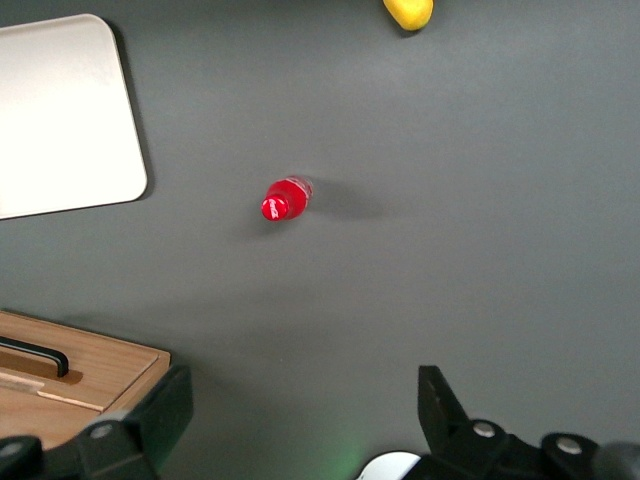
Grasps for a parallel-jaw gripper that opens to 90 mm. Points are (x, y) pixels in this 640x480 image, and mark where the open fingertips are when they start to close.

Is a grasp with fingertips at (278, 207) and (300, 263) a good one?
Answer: No

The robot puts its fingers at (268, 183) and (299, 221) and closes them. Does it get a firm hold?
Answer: Yes

